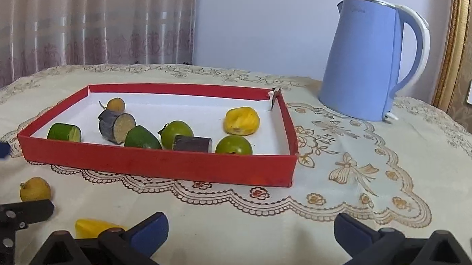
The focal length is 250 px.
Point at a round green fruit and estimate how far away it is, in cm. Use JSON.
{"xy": [233, 144], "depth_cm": 23.2}
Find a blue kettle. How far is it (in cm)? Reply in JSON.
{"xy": [360, 84], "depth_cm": 41.5}
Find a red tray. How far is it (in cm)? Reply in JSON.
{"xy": [272, 168], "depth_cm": 22.0}
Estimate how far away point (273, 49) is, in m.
1.171
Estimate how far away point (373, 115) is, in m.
0.432
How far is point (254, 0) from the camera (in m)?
1.089
